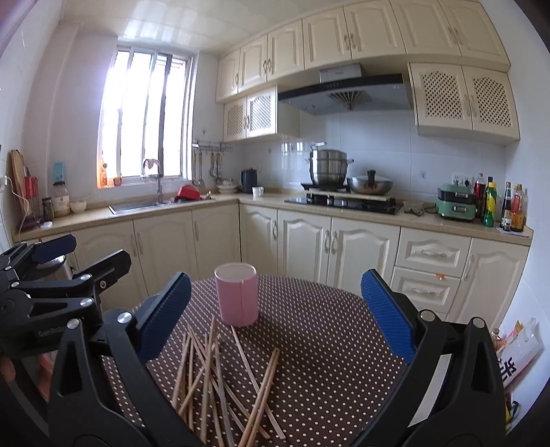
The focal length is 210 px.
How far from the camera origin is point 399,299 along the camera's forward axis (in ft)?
0.253

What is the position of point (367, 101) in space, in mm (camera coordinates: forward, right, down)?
(1269, 655, -791)

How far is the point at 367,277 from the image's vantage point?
0.103 meters

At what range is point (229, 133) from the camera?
2.085 meters

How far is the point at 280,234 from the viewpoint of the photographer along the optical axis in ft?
4.841

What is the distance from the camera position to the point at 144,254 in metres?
1.128

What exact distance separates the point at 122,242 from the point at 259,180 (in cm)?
160.5

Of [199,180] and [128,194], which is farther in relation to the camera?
[199,180]

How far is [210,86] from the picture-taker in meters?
1.900

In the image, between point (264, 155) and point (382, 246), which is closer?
point (382, 246)

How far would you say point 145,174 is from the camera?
4.982 feet

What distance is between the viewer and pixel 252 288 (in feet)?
1.223

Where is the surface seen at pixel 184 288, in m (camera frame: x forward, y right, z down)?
(0.101, -0.049, 0.041)

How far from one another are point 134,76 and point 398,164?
7.933 ft

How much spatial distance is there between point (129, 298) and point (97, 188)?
0.901 m

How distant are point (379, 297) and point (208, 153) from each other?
2191 mm

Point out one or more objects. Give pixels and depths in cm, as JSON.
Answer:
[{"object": "upright pink cup", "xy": [237, 294], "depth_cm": 35.8}, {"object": "brown polka-dot table", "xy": [330, 344], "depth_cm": 32.0}]

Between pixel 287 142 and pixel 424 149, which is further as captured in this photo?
pixel 287 142
